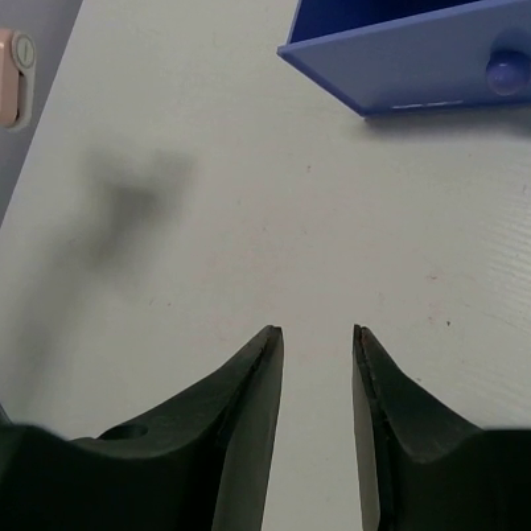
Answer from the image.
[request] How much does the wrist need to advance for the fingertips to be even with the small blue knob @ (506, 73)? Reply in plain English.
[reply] The approach-axis offset between the TCP and the small blue knob @ (506, 73) is 12.7 cm.
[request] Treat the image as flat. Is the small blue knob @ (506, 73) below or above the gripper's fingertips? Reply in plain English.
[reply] The small blue knob @ (506, 73) appears above the gripper's fingertips in the image.
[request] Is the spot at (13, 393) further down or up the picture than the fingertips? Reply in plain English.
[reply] In the picture, the spot at (13, 393) appears further down.
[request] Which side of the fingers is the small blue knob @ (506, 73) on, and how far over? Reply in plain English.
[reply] Measured sideways from the fingers, the position of the small blue knob @ (506, 73) is 7.8 cm to the right.
